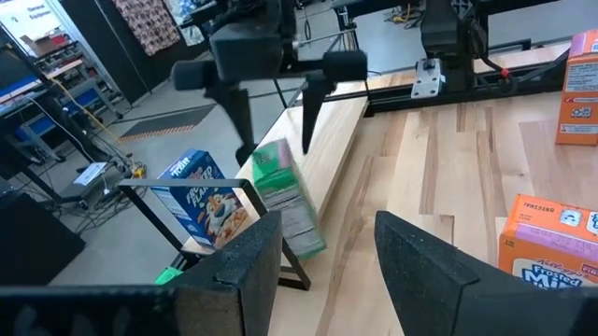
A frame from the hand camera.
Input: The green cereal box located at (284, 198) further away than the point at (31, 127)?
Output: no
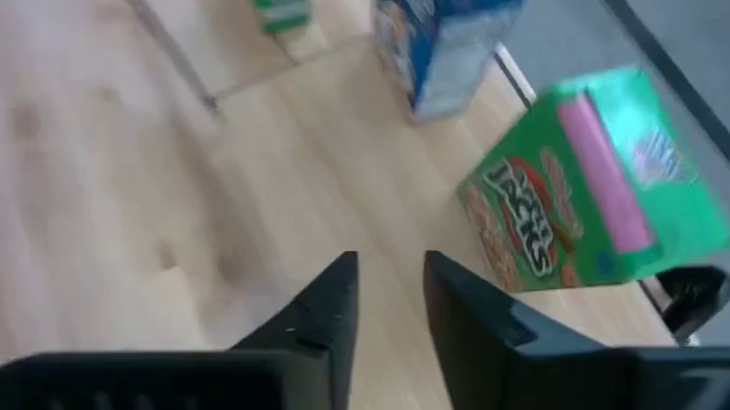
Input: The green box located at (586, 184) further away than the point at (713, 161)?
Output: no
